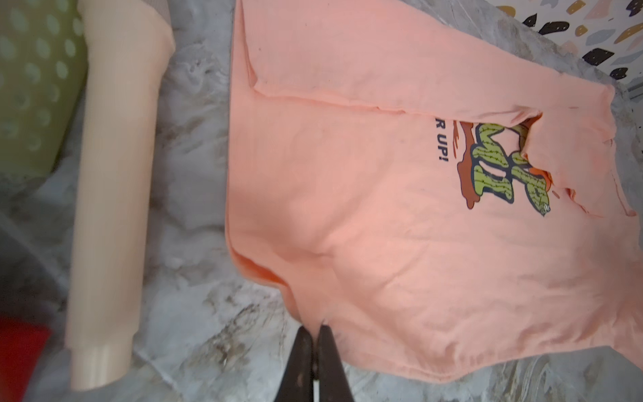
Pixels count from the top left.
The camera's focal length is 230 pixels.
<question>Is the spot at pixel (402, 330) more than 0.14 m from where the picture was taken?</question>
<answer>yes</answer>
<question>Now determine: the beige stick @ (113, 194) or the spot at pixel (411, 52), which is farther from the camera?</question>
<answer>spot at pixel (411, 52)</answer>
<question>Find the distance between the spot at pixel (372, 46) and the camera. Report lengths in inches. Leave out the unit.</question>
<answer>10.3</answer>
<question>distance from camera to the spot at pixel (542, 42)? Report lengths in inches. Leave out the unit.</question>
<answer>16.5</answer>
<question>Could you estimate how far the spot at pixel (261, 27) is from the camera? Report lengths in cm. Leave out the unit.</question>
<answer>21.8</answer>
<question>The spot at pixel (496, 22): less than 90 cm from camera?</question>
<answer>yes</answer>
